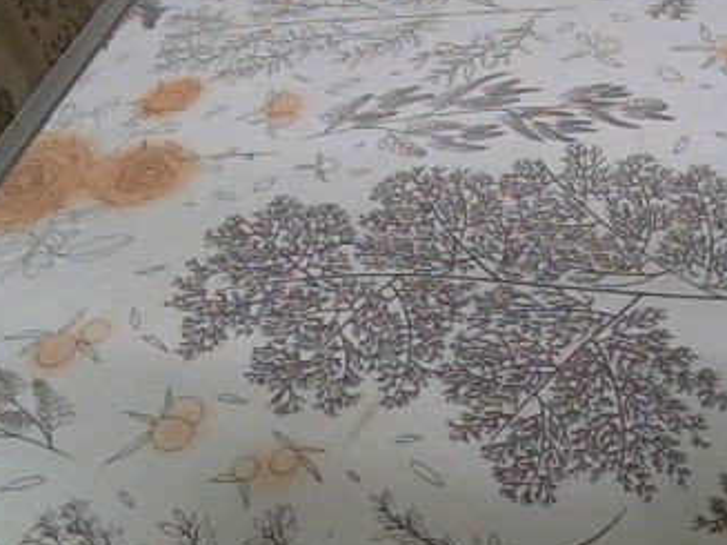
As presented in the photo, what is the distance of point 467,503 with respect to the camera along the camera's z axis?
18.6 centimetres

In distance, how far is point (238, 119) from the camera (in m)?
0.29

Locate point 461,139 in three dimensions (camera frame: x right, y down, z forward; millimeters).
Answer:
(30, -40, 258)

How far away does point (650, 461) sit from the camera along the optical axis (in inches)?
7.21

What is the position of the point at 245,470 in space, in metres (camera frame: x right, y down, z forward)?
(-0.027, 0.044, 0.203)

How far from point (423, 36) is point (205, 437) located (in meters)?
0.16

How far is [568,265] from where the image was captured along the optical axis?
0.721 feet

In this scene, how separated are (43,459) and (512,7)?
0.20 metres

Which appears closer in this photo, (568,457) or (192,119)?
(568,457)

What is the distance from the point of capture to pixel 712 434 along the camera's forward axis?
0.18m

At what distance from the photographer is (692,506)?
176 millimetres

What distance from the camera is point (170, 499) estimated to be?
20.2 centimetres

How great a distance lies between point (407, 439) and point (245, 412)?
41 millimetres

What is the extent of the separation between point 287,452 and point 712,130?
145 mm

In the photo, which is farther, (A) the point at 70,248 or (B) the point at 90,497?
(A) the point at 70,248

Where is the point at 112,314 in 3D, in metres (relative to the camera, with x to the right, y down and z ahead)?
(-0.069, 0.011, 0.243)

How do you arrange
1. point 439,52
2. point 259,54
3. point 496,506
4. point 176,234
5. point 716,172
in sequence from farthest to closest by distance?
point 259,54 → point 439,52 → point 176,234 → point 716,172 → point 496,506

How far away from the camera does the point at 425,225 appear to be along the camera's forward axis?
23.9 cm

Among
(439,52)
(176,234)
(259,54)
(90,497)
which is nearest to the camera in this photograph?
(90,497)

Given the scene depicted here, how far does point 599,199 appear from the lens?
0.760 feet

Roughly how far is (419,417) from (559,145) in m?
0.09

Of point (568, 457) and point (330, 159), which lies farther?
point (330, 159)

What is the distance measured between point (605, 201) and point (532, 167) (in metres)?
0.02
